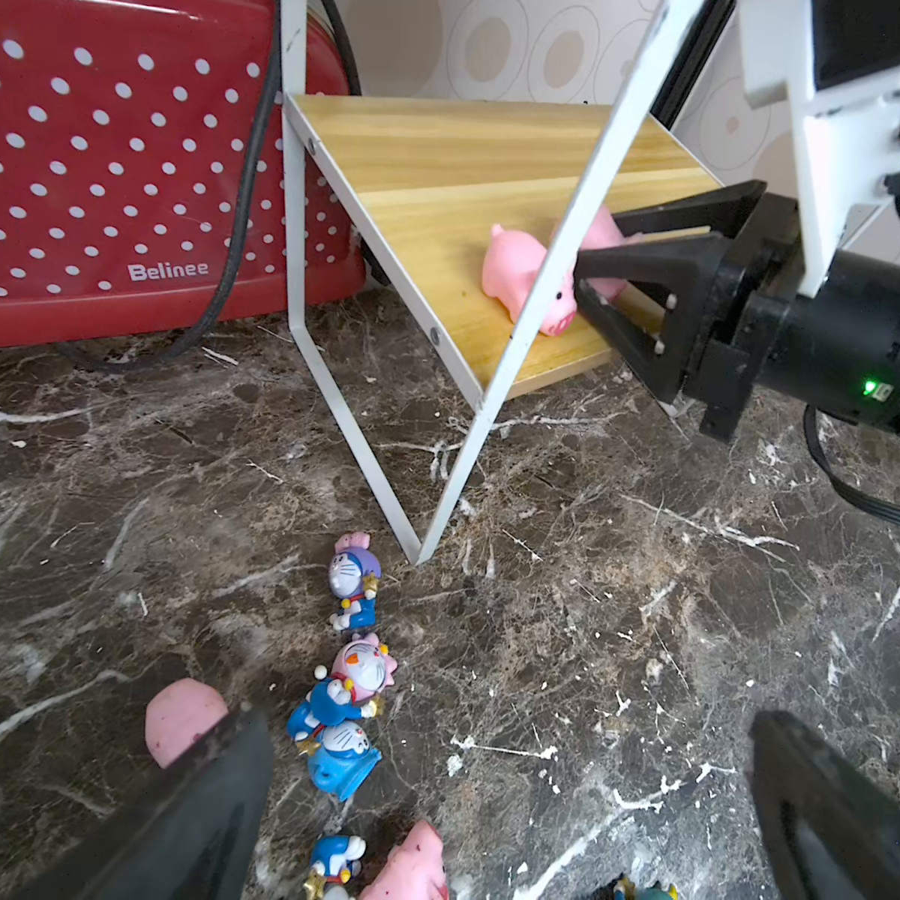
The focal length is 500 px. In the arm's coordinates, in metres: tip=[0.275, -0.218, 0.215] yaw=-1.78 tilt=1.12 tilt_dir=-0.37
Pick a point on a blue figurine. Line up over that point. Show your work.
Blue figurine: at (345, 757)
Spot straight below the gripper: (381, 801)
Gap right in the picture ~ -0.023 m
Gap up in the picture ~ 0.015 m
Picture right, in the arm's axes = (cos(yaw), sin(yaw)) = (cos(-1.78), sin(-1.78)) = (-0.208, -0.978)
Picture up, in the arm's axes = (-sin(yaw), cos(yaw)) = (0.978, -0.208)
Move = gap right * picture right + gap up * picture up = -0.023 * (-0.208, -0.978) + 0.015 * (0.978, -0.208) = (0.019, 0.019) m
New position = tip + move = (0.275, -0.218) + (0.019, 0.019) = (0.294, -0.199) m
Distance to move = sqrt(0.019**2 + 0.019**2) = 0.027 m
Lined up before the move (within 0.02 m)? 0.027 >= 0.02, so no
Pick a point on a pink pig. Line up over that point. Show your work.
Pink pig: at (515, 251)
Spot straight below the gripper: (381, 801)
Gap right in the picture ~ 0.009 m
Gap up in the picture ~ 0.175 m
Picture right, in the arm's axes = (cos(yaw), sin(yaw)) = (cos(-1.78), sin(-1.78)) = (-0.208, -0.978)
Picture up, in the arm's axes = (-sin(yaw), cos(yaw)) = (0.978, -0.208)
Move = gap right * picture right + gap up * picture up = 0.009 * (-0.208, -0.978) + 0.175 * (0.978, -0.208) = (0.169, -0.045) m
New position = tip + move = (0.275, -0.218) + (0.169, -0.045) = (0.444, -0.263) m
Distance to move = sqrt(0.169**2 + (-0.045)**2) = 0.175 m
Lined up before the move (within 0.02 m)? 0.175 >= 0.02, so no
